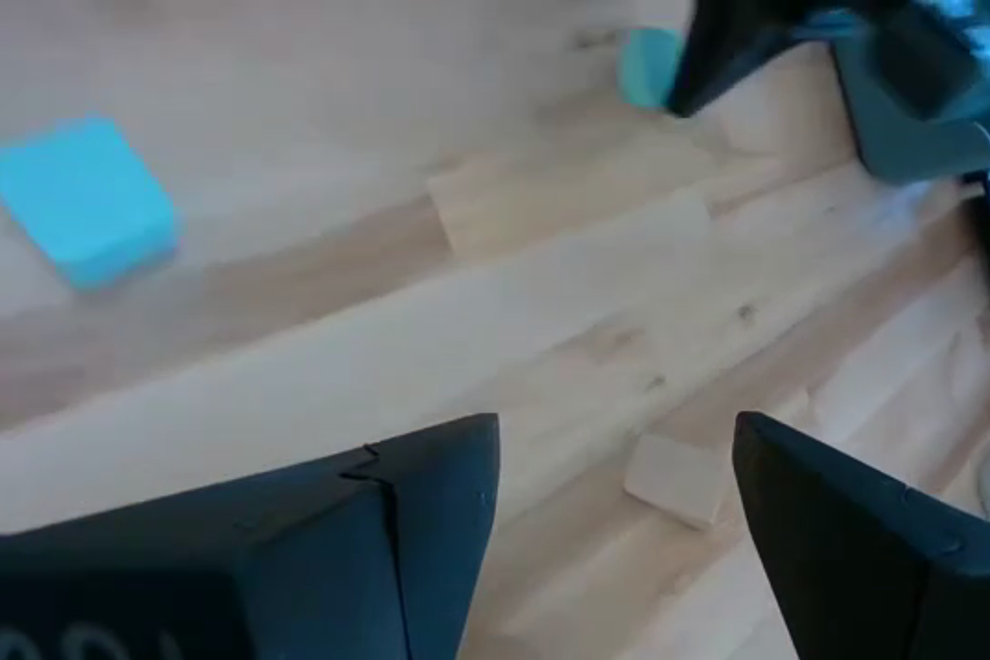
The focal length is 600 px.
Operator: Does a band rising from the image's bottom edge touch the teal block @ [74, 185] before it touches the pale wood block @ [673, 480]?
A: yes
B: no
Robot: B
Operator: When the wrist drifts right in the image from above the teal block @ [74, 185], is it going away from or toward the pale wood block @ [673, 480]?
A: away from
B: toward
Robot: B
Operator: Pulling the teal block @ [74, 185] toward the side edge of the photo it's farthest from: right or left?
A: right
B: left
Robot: A
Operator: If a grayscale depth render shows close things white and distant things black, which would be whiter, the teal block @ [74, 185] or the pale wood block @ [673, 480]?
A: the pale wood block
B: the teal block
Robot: B
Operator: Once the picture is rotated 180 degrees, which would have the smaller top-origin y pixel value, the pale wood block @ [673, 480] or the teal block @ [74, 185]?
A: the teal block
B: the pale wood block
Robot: B
